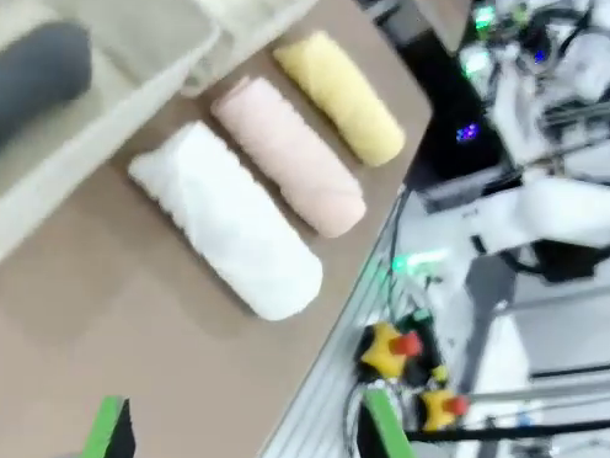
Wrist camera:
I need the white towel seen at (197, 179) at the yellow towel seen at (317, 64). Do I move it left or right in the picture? Right
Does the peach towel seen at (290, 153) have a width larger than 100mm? No
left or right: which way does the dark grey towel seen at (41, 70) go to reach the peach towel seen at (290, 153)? Right
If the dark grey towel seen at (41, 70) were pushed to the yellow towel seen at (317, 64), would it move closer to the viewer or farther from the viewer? Farther
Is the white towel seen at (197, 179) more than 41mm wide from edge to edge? Yes
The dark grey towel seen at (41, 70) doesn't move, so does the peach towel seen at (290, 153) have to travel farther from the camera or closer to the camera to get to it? Closer
